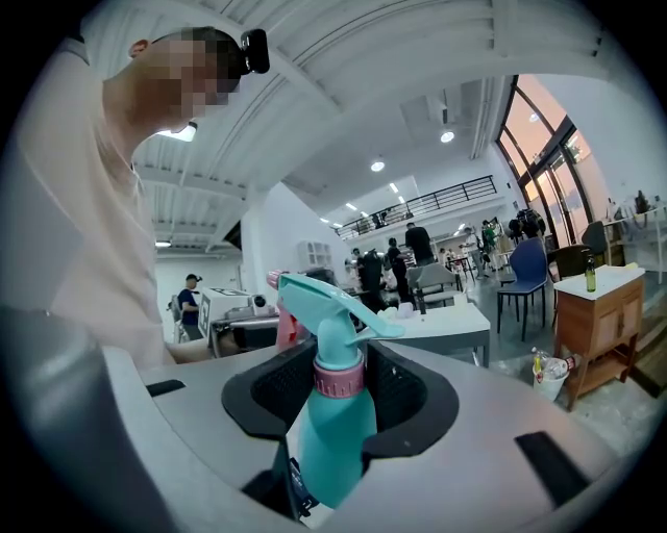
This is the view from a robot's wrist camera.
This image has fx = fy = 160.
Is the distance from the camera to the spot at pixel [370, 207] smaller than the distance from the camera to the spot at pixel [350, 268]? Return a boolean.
False
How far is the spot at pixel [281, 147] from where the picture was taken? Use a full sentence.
The spot at pixel [281, 147] is at a depth of 161 cm.
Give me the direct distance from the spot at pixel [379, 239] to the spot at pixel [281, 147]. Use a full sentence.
The Euclidean distance from the spot at pixel [379, 239] to the spot at pixel [281, 147] measures 587 cm.
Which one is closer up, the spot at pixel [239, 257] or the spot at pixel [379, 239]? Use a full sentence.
Between the spot at pixel [379, 239] and the spot at pixel [239, 257], the nearer to the camera turns out to be the spot at pixel [239, 257].
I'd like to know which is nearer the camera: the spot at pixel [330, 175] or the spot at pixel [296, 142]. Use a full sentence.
Comparing how far the spot at pixel [330, 175] and the spot at pixel [296, 142] are from the camera, the nearer is the spot at pixel [296, 142].
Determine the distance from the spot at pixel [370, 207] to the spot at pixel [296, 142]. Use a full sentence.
The actual distance between the spot at pixel [370, 207] and the spot at pixel [296, 142] is close to 745 cm.
